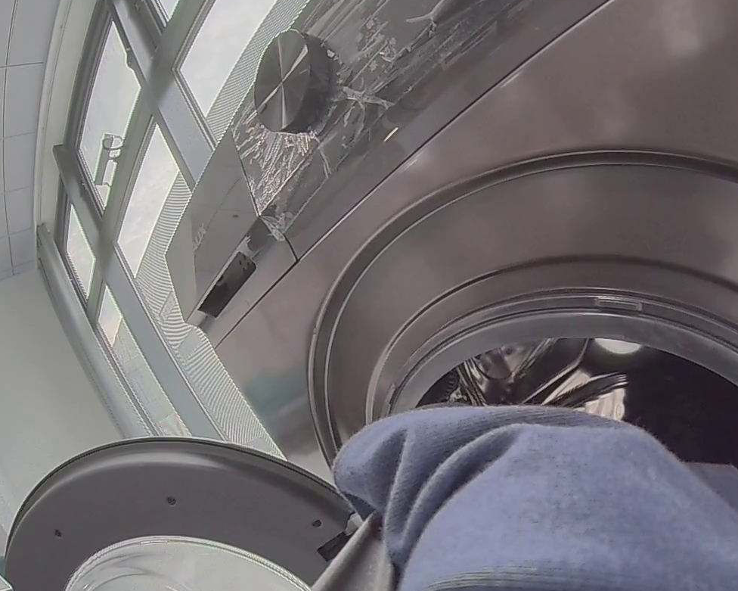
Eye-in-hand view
Q: how much deeper in the frame is the point at [191, 28] than the point at [702, 133]
A rough figure will do.
A: Depth difference is 51 in.
Q: Please tell me the depth of the point at [267, 157] as seen from the camera. A rough figure will do.
A: I'd estimate 10 in.
Q: Can you tell how far the point at [280, 175] is from the camera? A rough figure will do.
A: The camera is 10 in from the point at [280, 175].
Q: What's the depth to the point at [629, 19]? A rough figure will do.
A: The depth is 4 in.
Q: What's the range from the camera to the point at [165, 181]? A rough figure will do.
A: Depth: 73 in.
